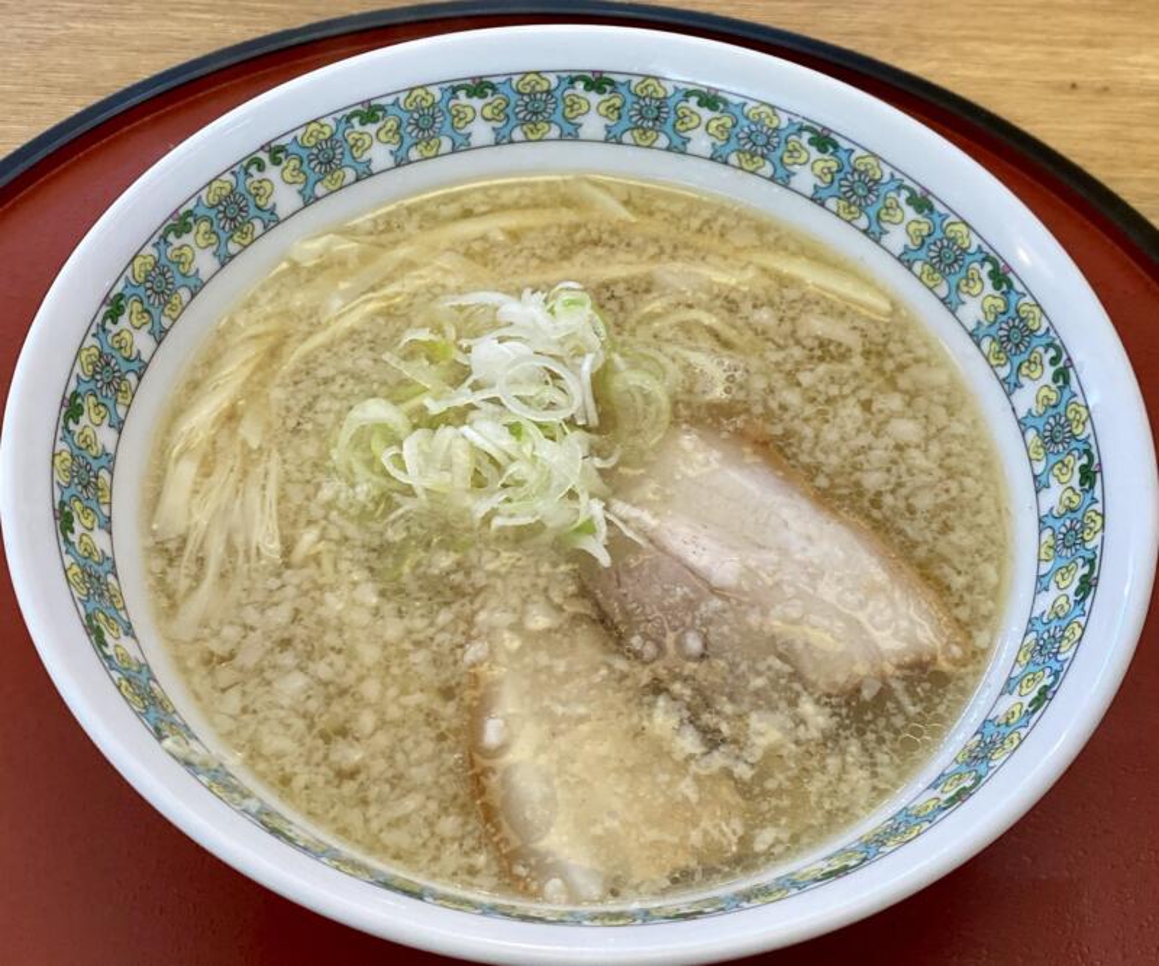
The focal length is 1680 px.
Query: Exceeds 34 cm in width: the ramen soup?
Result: no
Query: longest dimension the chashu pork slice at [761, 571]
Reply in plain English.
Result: Along its longest axis, the chashu pork slice at [761, 571] measures 6.8 cm.
